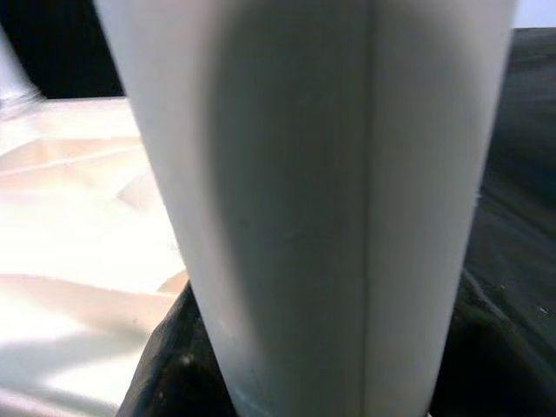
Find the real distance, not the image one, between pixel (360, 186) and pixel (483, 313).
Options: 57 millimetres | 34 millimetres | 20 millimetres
34 millimetres
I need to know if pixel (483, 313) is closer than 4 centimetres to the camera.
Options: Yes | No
No
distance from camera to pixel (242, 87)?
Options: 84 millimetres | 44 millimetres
44 millimetres
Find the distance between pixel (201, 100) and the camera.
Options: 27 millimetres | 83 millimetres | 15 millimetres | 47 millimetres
47 millimetres
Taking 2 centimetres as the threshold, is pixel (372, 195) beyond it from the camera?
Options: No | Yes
Yes
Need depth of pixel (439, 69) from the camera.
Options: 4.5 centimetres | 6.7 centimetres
6.7 centimetres
